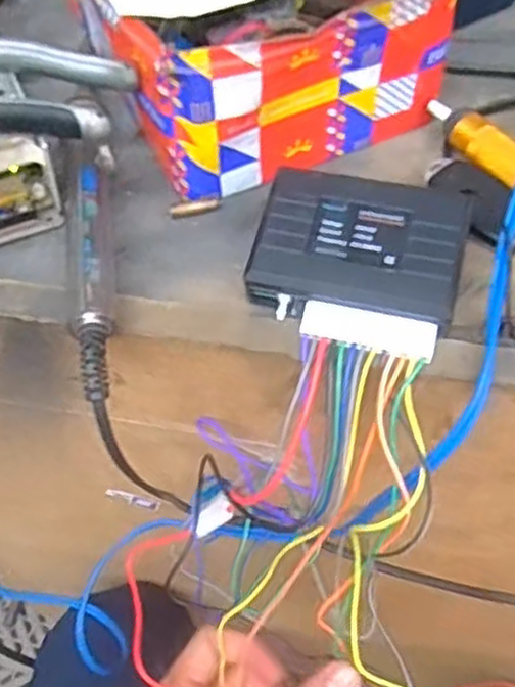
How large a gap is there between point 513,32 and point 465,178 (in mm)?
142

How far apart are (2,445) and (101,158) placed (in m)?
0.201

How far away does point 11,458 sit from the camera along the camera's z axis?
0.475 metres

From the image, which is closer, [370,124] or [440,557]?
[370,124]

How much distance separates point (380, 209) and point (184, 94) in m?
0.097

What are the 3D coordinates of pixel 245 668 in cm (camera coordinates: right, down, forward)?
(-0.7, 18.1, 42.9)

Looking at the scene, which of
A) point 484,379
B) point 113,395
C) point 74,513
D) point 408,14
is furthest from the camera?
point 74,513

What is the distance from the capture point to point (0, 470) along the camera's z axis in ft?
1.629

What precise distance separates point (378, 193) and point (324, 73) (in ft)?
0.213

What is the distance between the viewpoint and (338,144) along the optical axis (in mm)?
371

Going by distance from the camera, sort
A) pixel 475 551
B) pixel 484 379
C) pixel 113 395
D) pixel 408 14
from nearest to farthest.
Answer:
pixel 484 379 < pixel 408 14 < pixel 113 395 < pixel 475 551

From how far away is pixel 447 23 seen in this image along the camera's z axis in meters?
0.341

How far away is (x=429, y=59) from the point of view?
1.162ft

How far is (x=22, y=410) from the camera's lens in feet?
1.331

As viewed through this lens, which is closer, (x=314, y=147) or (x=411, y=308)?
(x=411, y=308)

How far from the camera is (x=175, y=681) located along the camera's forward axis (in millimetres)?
416

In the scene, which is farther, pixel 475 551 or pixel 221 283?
pixel 475 551

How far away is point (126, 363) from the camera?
338mm

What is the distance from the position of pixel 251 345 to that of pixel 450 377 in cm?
8.1

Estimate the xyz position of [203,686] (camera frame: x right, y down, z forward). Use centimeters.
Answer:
(-3.0, 18.7, 41.8)

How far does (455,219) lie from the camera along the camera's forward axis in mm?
303

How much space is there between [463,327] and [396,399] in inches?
1.81

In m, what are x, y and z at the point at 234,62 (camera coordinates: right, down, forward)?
(-0.010, -0.117, 0.303)
